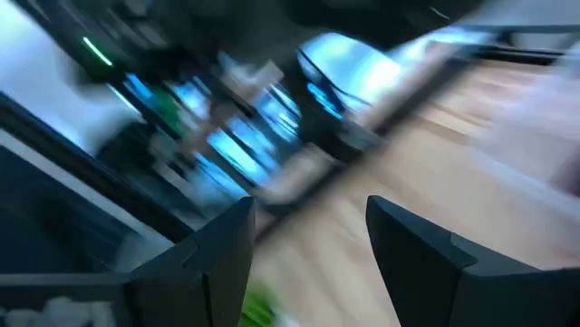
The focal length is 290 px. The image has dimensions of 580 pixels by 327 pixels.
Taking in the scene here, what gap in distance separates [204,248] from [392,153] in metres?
0.59

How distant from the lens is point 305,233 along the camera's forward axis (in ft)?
1.99

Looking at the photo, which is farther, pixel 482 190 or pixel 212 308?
pixel 482 190

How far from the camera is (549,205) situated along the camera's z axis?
1.227 feet

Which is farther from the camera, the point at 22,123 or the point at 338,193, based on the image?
the point at 338,193

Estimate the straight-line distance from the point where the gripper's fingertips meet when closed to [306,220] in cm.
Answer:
53.2

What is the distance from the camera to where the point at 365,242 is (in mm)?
505

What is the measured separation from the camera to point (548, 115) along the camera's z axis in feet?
1.49

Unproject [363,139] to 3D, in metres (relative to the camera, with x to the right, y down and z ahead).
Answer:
(0.169, -0.056, 0.654)

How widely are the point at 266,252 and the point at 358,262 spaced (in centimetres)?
22.7

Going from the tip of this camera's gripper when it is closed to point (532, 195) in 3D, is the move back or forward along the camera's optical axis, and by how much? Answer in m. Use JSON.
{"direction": "forward", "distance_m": 0.284}

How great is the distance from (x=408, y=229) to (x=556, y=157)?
0.48m

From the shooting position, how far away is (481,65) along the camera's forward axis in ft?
2.02

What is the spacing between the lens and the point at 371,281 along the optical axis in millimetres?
453

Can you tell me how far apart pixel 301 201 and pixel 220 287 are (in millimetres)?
582

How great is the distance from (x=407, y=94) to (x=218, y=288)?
0.70 metres

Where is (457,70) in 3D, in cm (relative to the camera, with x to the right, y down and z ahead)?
(37.8, -21.0, 65.0)

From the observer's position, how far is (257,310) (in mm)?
406

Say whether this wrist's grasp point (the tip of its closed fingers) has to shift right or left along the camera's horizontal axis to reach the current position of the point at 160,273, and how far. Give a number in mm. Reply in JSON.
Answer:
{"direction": "left", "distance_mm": 36}

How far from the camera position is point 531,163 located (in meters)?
0.42

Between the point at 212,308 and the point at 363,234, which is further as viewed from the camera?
the point at 363,234

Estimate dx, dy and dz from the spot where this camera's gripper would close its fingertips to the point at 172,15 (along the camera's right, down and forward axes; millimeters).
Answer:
(-126, -167, 182)

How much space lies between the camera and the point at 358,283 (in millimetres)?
464

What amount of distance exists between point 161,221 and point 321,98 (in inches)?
16.01

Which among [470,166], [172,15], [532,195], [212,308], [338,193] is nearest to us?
[212,308]

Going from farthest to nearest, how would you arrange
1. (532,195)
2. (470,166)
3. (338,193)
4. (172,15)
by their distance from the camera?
(338,193)
(470,166)
(532,195)
(172,15)

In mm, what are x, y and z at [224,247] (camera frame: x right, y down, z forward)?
(-15, 19, 69)
